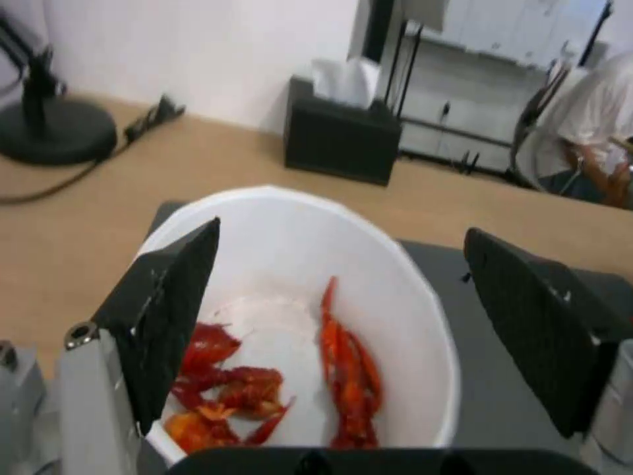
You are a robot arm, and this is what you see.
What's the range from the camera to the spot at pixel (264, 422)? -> 262 millimeters
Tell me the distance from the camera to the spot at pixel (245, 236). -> 315 millimeters
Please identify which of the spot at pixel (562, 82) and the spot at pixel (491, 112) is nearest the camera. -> the spot at pixel (562, 82)
